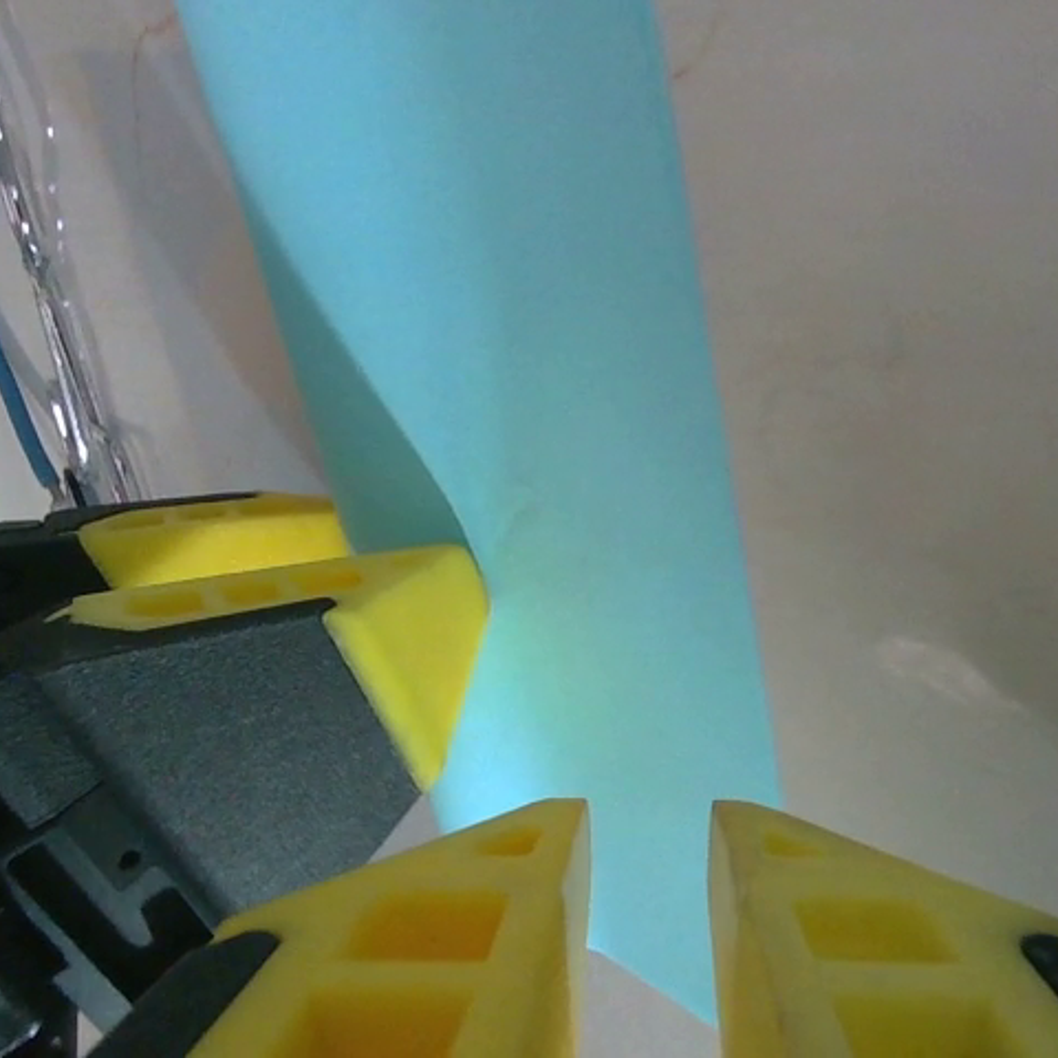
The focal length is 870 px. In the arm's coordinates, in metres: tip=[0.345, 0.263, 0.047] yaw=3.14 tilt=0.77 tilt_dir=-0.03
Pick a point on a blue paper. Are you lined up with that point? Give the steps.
Blue paper: at (457, 170)
Spot straight below the gripper: (827, 700)
Error right in the picture ≈ -0.073 m
Error up in the picture ≈ 0.064 m
Picture right, in the arm's axes = (cos(yaw), sin(yaw)) = (cos(3.14), sin(3.14)) = (-1.000, 0.002)
Picture up, in the arm's axes = (-sin(yaw), cos(yaw)) = (-0.002, -1.000)
Move = error right × picture right + error up × picture up = -0.073 × (-1.000, 0.002) + 0.064 × (-0.002, -1.000) = (0.073, -0.064) m
Goal = tip + move = (0.345, 0.263) + (0.073, -0.064) = (0.418, 0.199) m
Distance to move = √(0.073² + (-0.064)²) = 0.097 m
Lined up (within 0.02 m)? 0.097 ≥ 0.02, so no
